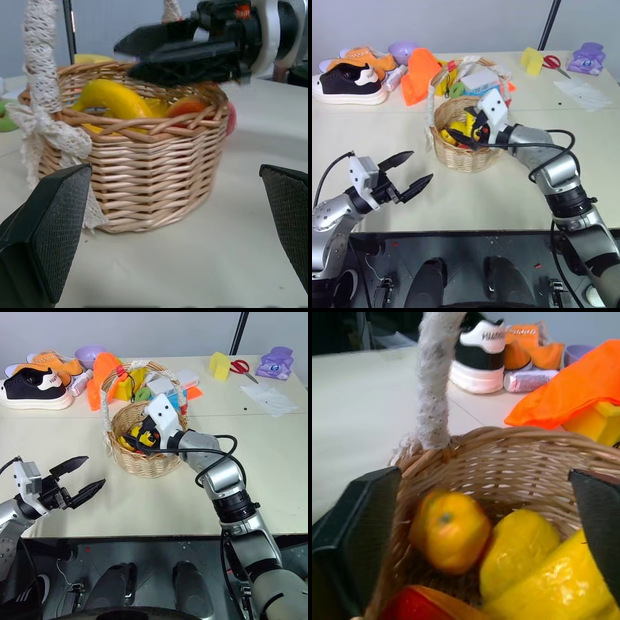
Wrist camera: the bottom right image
Is the yellow-orange fruit at <448, 532> in excess of 8 centimetres from the lens?
1. Yes 2. No
Answer: 1.
Need the farther of point <458, 587> and point <529, 420> from the camera.
1. point <458, 587> 2. point <529, 420>
Answer: 2.
Of the two, point <615, 491> and point <465, 472>, which is closest to the camera?
1. point <465, 472> 2. point <615, 491>
Answer: 2.
Tell me how far into the scene point <470, 348> sits, measured from the camera.
1. 42.0 centimetres 2. 89.0 centimetres
Answer: 1.
Estimate the camera's range to point <472, 459>.
1. 10.2 centimetres 2. 18.7 centimetres 3. 34.1 centimetres 4. 62.3 centimetres
Answer: 2.
How far is the yellow-orange fruit at <448, 532> located from point <472, 459>?
1. 3.1 centimetres 2. 19.6 centimetres 3. 5.7 centimetres 4. 10.6 centimetres
Answer: 3.
So how far is point <529, 420> from point <458, 587>?
1. 43.0 centimetres 2. 25.6 centimetres 3. 72.3 centimetres
Answer: 2.
I want to know how far point <447, 333> is from the camera.
1. 18.6 centimetres 2. 32.2 centimetres 3. 55.7 centimetres 4. 10.8 centimetres
Answer: 4.
